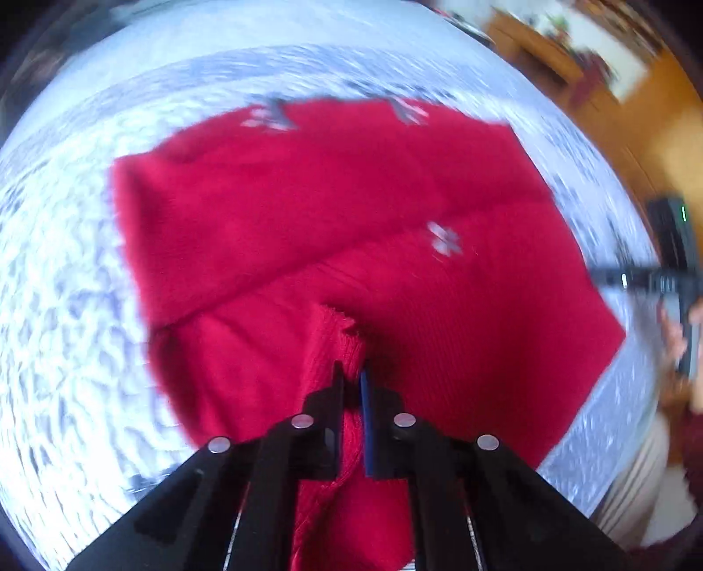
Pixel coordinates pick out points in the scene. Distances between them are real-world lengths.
distance pixel (x=442, y=490) to pixel (x=151, y=319) = 15 centimetres
pixel (x=410, y=406) depth estimate = 14 centimetres
pixel (x=477, y=354) to pixel (x=446, y=251) straight line = 8 centimetres
